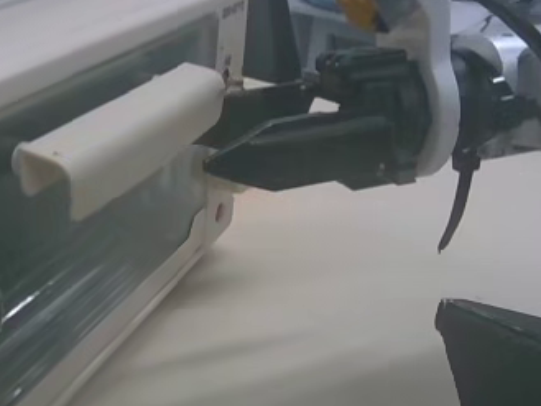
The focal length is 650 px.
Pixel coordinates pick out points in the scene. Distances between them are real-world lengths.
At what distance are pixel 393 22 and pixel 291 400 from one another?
0.183 metres

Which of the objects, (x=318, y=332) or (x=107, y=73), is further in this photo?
(x=318, y=332)

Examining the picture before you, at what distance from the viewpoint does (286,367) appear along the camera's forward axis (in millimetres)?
349

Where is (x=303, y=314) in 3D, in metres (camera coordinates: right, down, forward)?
(0.019, 0.067, 0.390)

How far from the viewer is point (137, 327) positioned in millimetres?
368

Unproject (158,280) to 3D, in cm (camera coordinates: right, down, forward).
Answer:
(-6.2, 4.3, 35.5)

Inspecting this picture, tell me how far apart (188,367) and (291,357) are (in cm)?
5.8

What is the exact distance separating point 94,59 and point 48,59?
0.024 meters

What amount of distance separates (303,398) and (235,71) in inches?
6.89

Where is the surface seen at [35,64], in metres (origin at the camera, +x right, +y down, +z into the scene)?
(-0.075, -0.044, 0.204)

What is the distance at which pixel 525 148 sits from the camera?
1.051 ft

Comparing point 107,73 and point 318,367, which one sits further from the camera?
point 318,367

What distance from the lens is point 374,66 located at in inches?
11.13

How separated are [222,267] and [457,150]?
182 mm

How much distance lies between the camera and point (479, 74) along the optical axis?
0.298m

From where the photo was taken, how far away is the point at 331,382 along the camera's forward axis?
34.1cm

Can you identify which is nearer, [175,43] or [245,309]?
[175,43]

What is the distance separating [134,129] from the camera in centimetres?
22.6

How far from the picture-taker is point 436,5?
273mm

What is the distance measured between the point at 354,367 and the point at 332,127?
144 mm

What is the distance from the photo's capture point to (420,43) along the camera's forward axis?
11.01 inches
